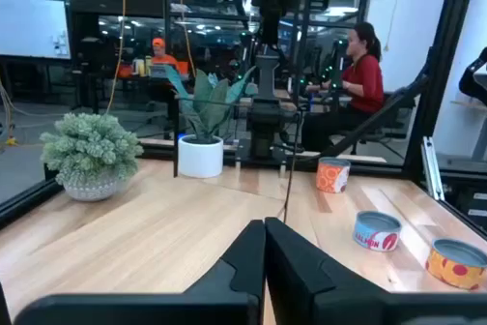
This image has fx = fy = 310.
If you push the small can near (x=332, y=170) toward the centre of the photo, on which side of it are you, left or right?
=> Right
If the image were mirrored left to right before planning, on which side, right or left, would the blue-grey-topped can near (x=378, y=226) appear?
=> Left
